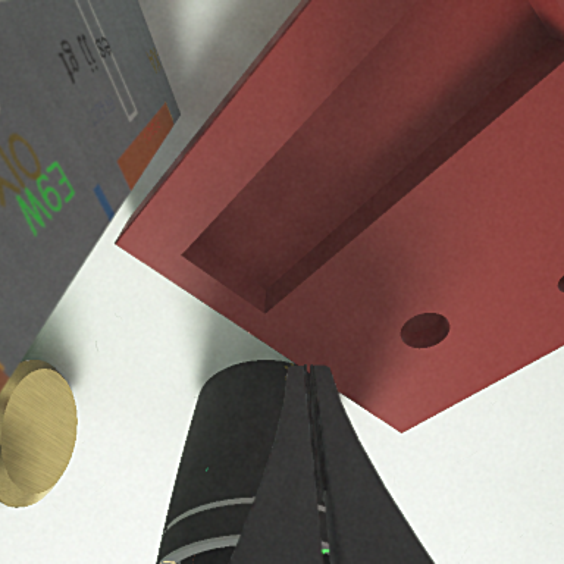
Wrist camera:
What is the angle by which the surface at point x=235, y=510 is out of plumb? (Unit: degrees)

1

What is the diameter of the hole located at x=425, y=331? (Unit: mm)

16

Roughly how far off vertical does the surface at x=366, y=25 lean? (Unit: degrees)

90

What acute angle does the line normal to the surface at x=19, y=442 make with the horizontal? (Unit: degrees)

0

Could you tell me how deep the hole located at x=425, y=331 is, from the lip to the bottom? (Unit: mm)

9

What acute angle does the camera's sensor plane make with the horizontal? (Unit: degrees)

36

